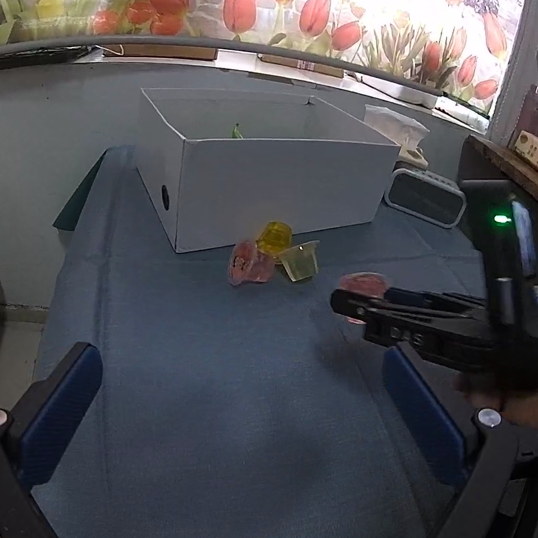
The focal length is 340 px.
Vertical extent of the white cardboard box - 11.9 cm
